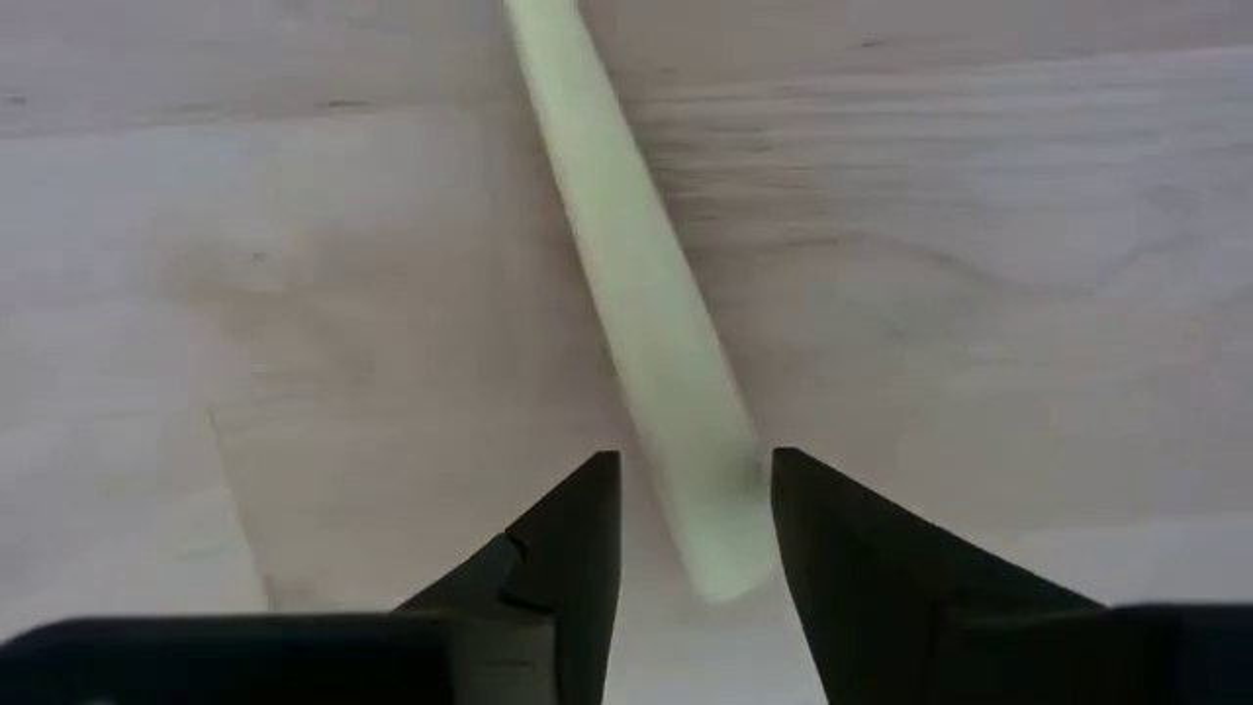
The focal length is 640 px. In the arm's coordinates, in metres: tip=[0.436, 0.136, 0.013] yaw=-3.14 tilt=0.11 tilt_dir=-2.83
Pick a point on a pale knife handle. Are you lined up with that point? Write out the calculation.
Pale knife handle: at (647, 333)
Spot straight below the gripper: (681, 446)
Error right in the image ≈ -0.006 m
Error up in the image ≈ 0.021 m
Image right, in the arm's axes = (cos(yaw), sin(yaw)) = (cos(-3.14), sin(-3.14)) = (-1.000, -0.002)
Image up, in the arm's axes = (-sin(yaw), cos(yaw)) = (0.002, -1.000)
Move = error right * image right + error up * image up = -0.006 * (-1.000, -0.002) + 0.021 * (0.002, -1.000) = (0.006, -0.021) m
Goal = tip + move = (0.436, 0.136) + (0.006, -0.021) = (0.442, 0.115) m
Distance to move = sqrt(0.006^2 + (-0.021)^2) = 0.022 m
Lined up (within 0.02 m)? 0.022 >= 0.02, so no
